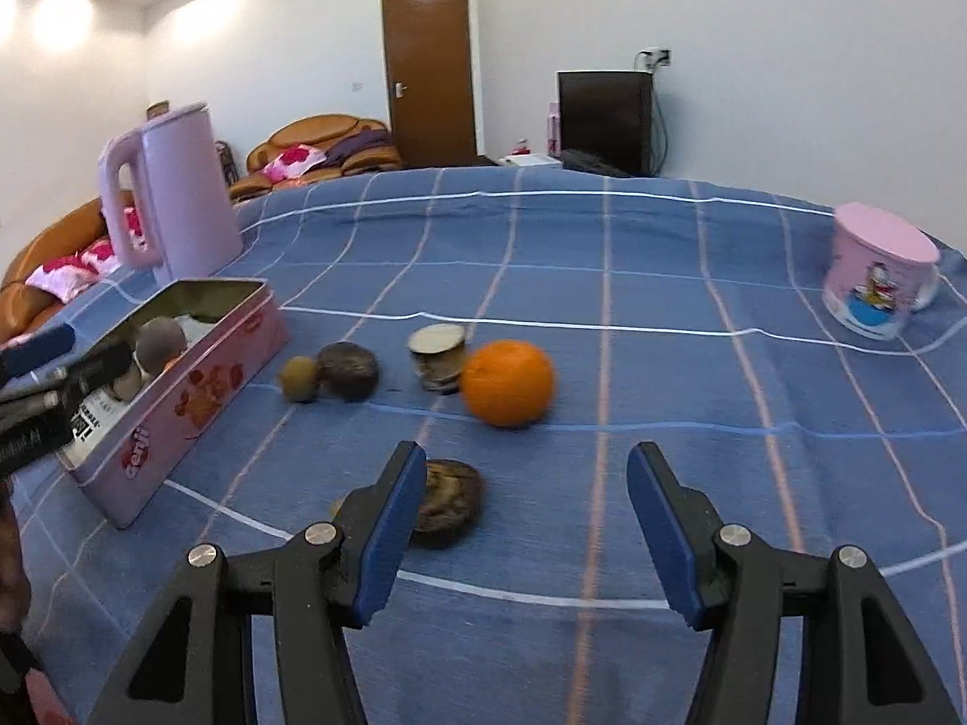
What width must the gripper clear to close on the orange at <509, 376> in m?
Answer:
Looks like 0.045 m.
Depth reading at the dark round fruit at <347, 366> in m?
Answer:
The camera is 0.221 m from the dark round fruit at <347, 366>.
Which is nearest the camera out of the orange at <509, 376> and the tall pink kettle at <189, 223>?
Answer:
The orange is nearer.
